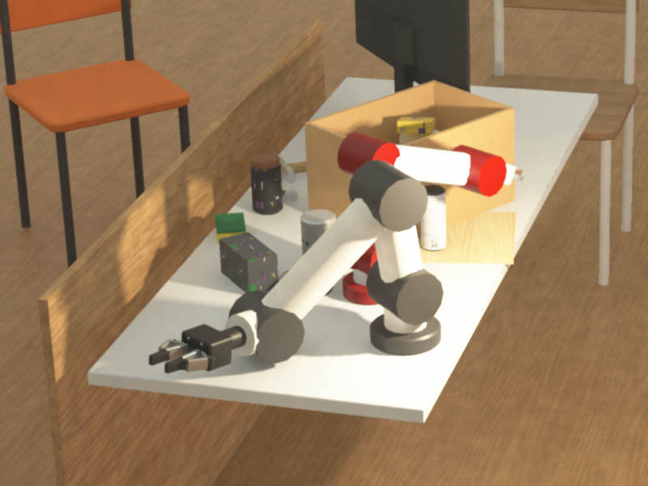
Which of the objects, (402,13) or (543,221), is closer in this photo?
(402,13)

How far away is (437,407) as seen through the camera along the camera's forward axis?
5.268m

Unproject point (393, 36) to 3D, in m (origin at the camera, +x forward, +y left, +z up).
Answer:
(5.037, -0.165, 0.492)

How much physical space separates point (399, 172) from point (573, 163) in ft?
9.449

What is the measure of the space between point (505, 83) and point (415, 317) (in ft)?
7.144

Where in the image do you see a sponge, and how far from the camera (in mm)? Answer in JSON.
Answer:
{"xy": [229, 224], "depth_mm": 4567}

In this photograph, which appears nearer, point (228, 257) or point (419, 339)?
point (419, 339)

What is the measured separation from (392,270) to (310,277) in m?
0.158

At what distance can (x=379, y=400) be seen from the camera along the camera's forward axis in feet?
12.699

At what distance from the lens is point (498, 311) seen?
5.753m

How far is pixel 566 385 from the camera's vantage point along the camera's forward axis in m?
5.348

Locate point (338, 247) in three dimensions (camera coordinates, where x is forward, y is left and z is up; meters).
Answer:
(3.937, -0.028, -0.008)

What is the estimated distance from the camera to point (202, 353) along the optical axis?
3.859m

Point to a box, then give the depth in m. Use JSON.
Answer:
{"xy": [249, 262], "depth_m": 4.273}

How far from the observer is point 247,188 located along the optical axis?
5019mm

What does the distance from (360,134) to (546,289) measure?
5.936 feet

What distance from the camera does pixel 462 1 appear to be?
471.5cm

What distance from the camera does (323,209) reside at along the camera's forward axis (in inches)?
181.83

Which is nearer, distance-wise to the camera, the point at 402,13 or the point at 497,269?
the point at 497,269
